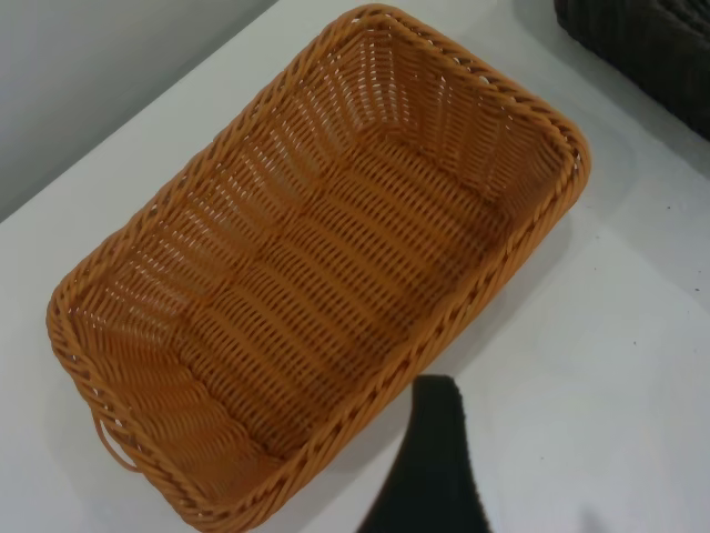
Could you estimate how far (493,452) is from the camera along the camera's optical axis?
46.7 cm

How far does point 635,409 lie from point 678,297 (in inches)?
3.30

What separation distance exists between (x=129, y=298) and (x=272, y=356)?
0.117 meters

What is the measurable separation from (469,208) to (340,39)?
6.27 inches

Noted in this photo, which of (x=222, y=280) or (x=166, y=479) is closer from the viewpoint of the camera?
(x=166, y=479)

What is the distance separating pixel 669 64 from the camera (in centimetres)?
46.3

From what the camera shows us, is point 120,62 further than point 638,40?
Yes

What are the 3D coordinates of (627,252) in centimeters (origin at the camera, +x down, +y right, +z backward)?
(-1.6, 18.9, -48.9)

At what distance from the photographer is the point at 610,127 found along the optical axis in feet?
1.703

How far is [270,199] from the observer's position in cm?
55.0

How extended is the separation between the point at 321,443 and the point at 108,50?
0.453m

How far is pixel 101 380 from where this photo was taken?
1.453 feet

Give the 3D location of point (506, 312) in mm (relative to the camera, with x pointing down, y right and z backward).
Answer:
(28, 105, -496)

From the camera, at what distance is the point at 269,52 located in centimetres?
62.5

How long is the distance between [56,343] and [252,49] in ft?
1.058

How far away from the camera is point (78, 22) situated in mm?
611

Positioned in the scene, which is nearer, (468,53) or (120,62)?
(468,53)

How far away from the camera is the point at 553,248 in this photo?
502 millimetres

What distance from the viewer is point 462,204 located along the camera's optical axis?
1.722ft

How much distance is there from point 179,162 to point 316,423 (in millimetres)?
276

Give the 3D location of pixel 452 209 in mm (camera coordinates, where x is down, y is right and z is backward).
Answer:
(-51, 69, -526)
